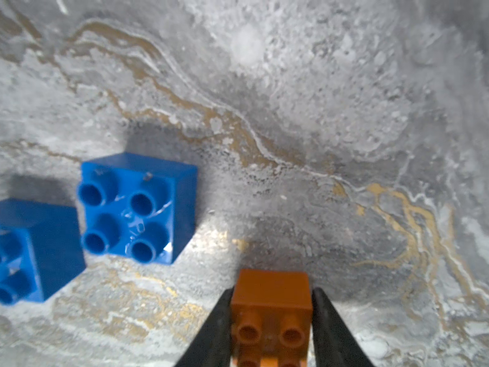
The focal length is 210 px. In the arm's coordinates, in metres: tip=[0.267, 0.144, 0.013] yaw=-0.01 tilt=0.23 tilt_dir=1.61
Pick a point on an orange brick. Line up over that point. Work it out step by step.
Orange brick: at (270, 302)
Where the gripper would land: (276, 302)
Offset right in the picture ≈ -0.002 m
Offset up in the picture ≈ 0.011 m
Picture right, in the arm's axes = (cos(yaw), sin(yaw)) = (cos(-0.01), sin(-0.01)) = (1.000, -0.010)
Picture up, in the arm's axes = (-sin(yaw), cos(yaw)) = (0.010, 1.000)
Move = offset right × picture right + offset up × picture up = -0.002 × (1.000, -0.010) + 0.011 × (0.010, 1.000) = (-0.002, 0.011) m
Target = tip + move = (0.267, 0.144) + (-0.002, 0.011) = (0.265, 0.155) m
Length of the move = √((-0.002)² + 0.011²) = 0.011 m
Lined up before moving (within 0.02 m)? 0.011 < 0.02, so yes
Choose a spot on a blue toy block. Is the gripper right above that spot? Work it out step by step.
Blue toy block: at (34, 253)
Where the gripper would land: (276, 302)
Offset right in the picture ≈ -0.092 m
Offset up in the picture ≈ 0.028 m
Picture right, in the arm's axes = (cos(yaw), sin(yaw)) = (cos(-0.01), sin(-0.01)) = (1.000, -0.010)
Picture up, in the arm's axes = (-sin(yaw), cos(yaw)) = (0.010, 1.000)
Move = offset right × picture right + offset up × picture up = -0.092 × (1.000, -0.010) + 0.028 × (0.010, 1.000) = (-0.092, 0.029) m
Target = tip + move = (0.267, 0.144) + (-0.092, 0.029) = (0.175, 0.173) m
Length of the move = √((-0.092)² + 0.029²) = 0.096 m
Lined up (within 0.02 m)? 0.096 ≥ 0.02, so no
